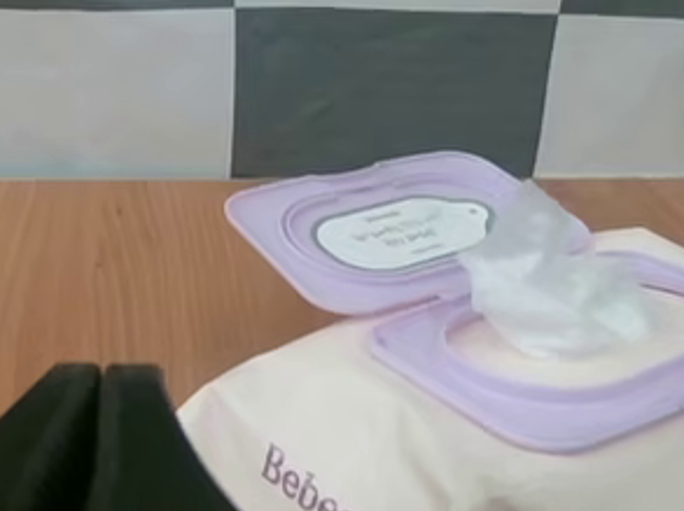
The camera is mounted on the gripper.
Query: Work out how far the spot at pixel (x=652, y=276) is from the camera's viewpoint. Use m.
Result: 0.273
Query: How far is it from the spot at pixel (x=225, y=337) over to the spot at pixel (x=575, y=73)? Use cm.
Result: 22.1
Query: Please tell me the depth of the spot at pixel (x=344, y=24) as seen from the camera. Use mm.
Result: 423
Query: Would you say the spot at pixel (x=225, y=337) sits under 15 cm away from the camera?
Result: no
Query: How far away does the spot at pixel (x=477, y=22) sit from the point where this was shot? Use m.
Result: 0.433
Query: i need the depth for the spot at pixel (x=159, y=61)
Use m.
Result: 0.412
